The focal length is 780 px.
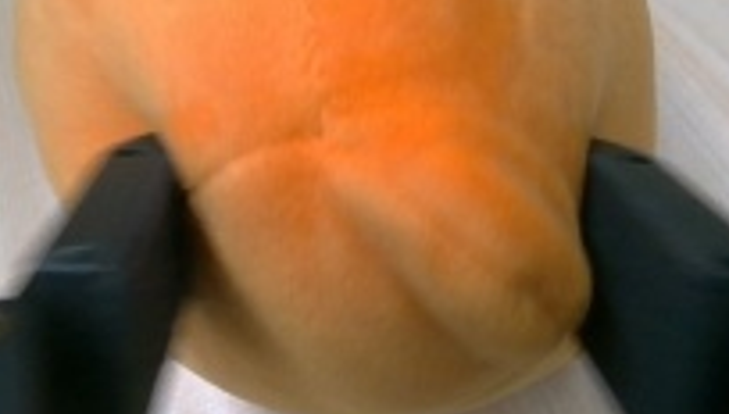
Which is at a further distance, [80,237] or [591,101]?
[591,101]

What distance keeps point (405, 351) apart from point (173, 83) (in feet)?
0.124

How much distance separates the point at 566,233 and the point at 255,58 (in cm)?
3.8

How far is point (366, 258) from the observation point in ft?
0.265

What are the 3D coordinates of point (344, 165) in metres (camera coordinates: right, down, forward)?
(-0.002, -0.004, 0.078)

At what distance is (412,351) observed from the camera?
0.278 feet

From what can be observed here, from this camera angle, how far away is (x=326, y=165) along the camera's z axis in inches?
3.10

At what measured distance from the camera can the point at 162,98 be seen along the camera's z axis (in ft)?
0.272

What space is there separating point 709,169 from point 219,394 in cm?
12.8

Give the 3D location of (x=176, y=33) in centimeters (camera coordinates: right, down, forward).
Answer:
(-2.0, -1.9, 8.1)

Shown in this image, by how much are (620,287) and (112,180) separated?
0.056 meters

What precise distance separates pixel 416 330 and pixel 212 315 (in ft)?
0.080

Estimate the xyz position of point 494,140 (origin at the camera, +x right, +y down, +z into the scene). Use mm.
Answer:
(13, -7, 82)

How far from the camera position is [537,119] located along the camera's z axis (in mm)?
87

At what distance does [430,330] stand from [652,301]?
0.022 metres

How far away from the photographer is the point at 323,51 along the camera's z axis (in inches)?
3.08

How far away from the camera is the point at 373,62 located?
0.258 ft

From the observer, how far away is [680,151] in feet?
0.648

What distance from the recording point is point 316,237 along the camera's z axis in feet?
0.263
